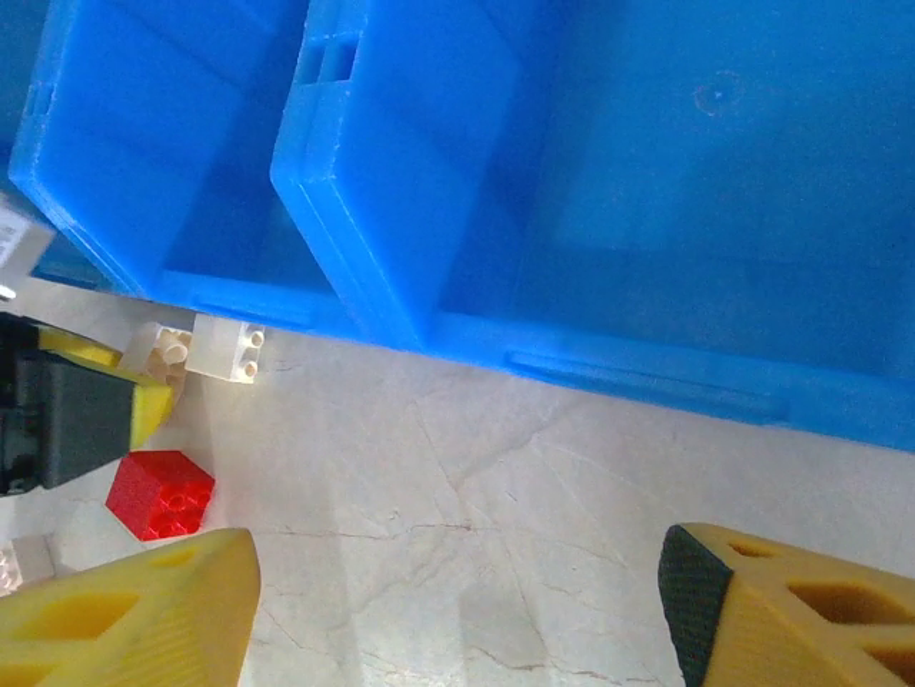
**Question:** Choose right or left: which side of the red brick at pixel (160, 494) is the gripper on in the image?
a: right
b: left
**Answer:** a

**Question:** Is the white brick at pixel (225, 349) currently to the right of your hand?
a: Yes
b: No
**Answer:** b

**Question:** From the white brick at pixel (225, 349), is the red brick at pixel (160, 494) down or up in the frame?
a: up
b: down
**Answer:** b

